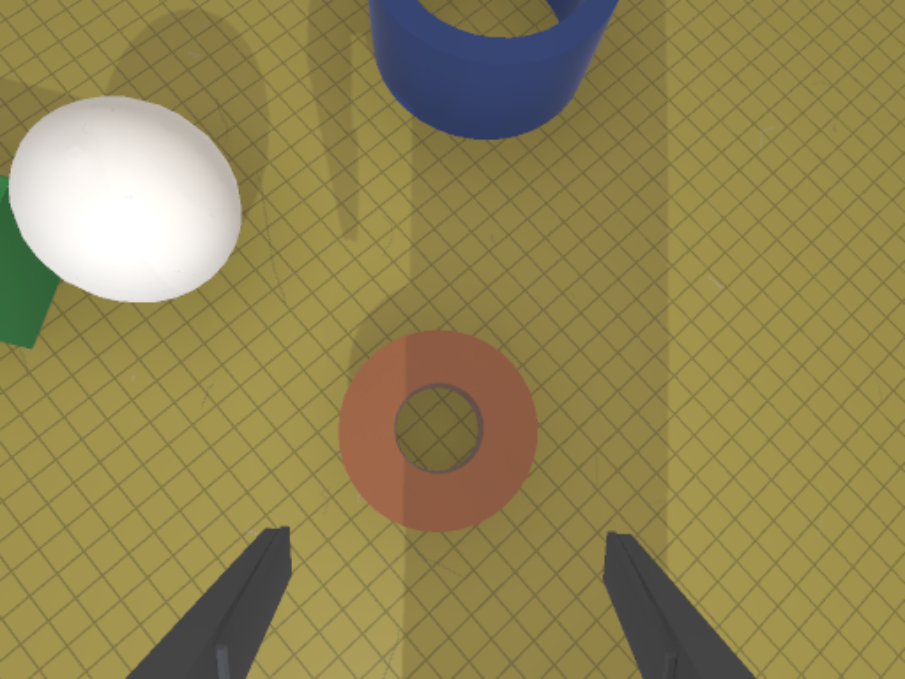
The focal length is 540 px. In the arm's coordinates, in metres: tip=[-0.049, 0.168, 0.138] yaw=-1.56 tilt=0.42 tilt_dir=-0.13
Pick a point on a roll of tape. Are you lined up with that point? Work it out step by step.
Roll of tape: pixel (462, 485)
Where the gripper would land: (436, 512)
Offset right in the image: about 0.009 m
Offset up in the image: about 0.009 m
Image right, in the arm's axes = (cos(yaw), sin(yaw)) = (cos(-1.56), sin(-1.56)) = (0.011, -1.000)
Image up, in the arm's axes = (-sin(yaw), cos(yaw)) = (1.000, 0.011)
Move = offset right * image right + offset up * image up = 0.009 * (0.011, -1.000) + 0.009 * (1.000, 0.011) = (0.009, -0.009) m
Target = tip + move = (-0.049, 0.168) + (0.009, -0.009) = (-0.040, 0.159) m
Distance to move = sqrt(0.009^2 + (-0.009)^2) = 0.013 m
Lined up (within 0.02 m)? 0.013 < 0.02, so yes
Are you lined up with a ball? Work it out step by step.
Ball: pixel (124, 198)
Where the gripper would land: (436, 512)
Offset right in the image: about -0.093 m
Offset up in the image: about 0.091 m
Image right, in the arm's axes = (cos(yaw), sin(yaw)) = (cos(-1.56), sin(-1.56)) = (0.011, -1.000)
Image up, in the arm's axes = (-sin(yaw), cos(yaw)) = (1.000, 0.011)
Move = offset right * image right + offset up * image up = -0.093 * (0.011, -1.000) + 0.091 * (1.000, 0.011) = (0.090, 0.094) m
Target = tip + move = (-0.049, 0.168) + (0.090, 0.094) = (0.041, 0.262) m
Distance to move = sqrt(0.090^2 + 0.094^2) = 0.130 m
Lined up (within 0.02 m)? 0.130 >= 0.02, so no
